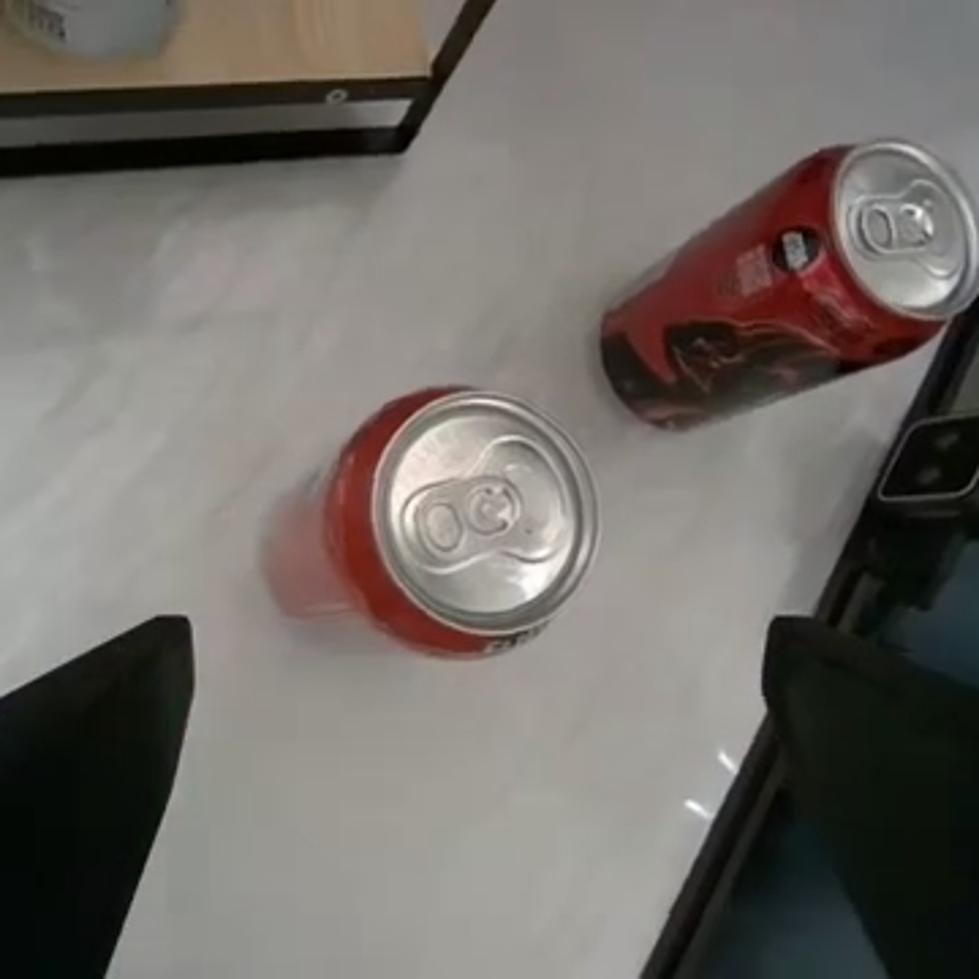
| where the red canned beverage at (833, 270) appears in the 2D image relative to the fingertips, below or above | above |
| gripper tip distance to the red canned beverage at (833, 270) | 0.184 metres |
